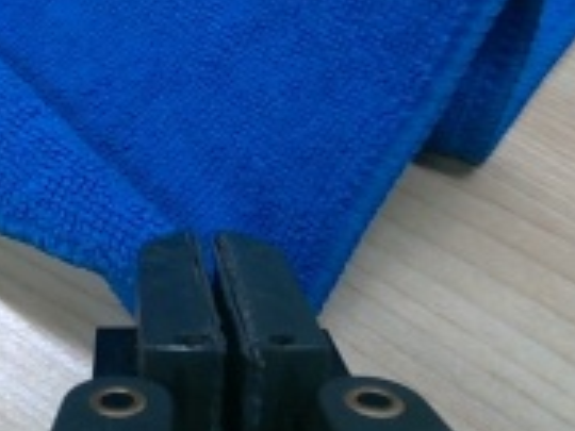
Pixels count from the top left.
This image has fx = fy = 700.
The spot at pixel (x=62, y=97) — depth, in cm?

16.3

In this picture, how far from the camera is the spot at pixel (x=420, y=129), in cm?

14.2

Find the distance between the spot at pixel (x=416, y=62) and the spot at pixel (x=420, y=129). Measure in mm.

13

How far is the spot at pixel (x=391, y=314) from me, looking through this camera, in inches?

5.8

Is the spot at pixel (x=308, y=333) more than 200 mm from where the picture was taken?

nope

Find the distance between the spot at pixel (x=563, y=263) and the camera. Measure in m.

0.160

